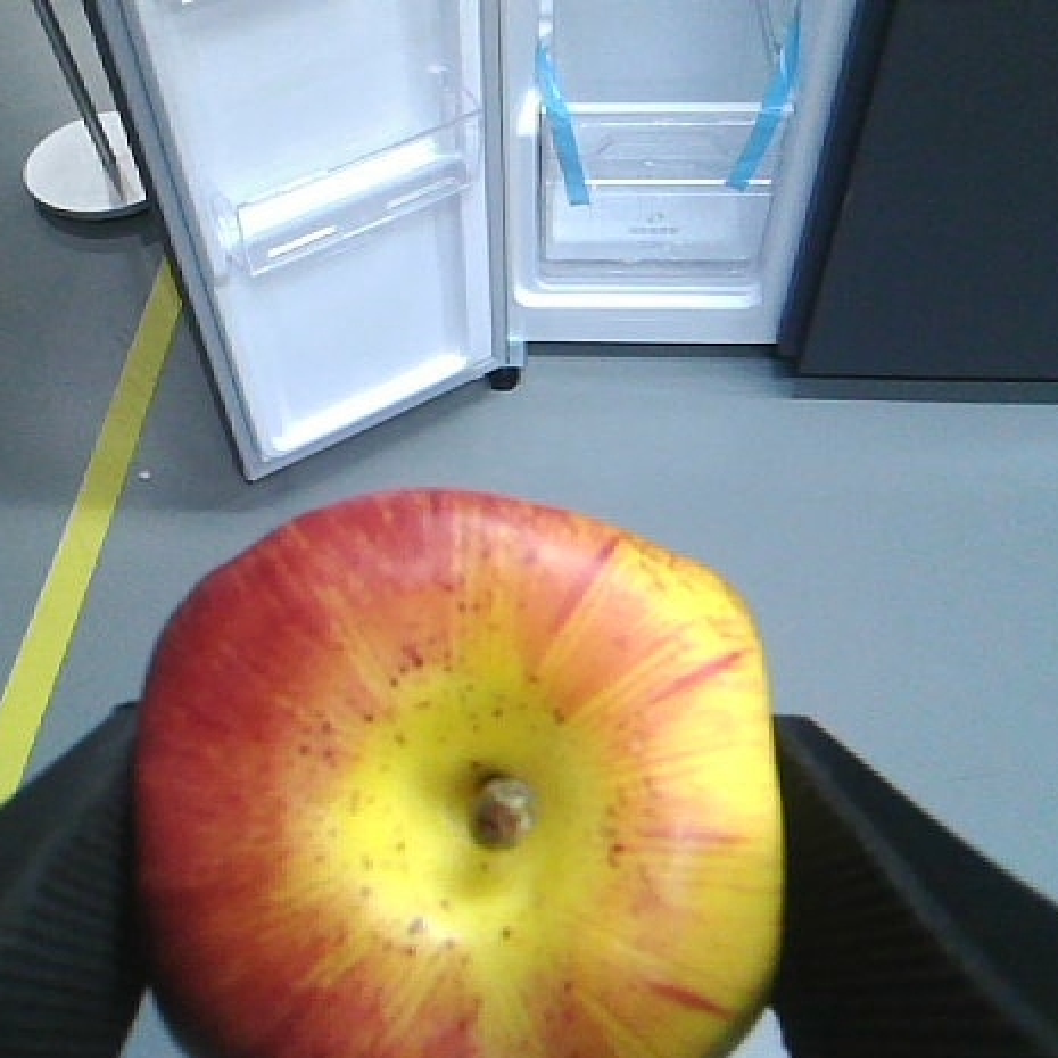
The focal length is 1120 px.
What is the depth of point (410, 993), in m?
0.097
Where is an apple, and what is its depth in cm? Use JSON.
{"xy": [460, 808], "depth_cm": 10.4}
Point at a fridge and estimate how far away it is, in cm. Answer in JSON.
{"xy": [406, 192], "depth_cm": 116.6}
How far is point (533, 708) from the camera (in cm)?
10.6
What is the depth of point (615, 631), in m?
0.108
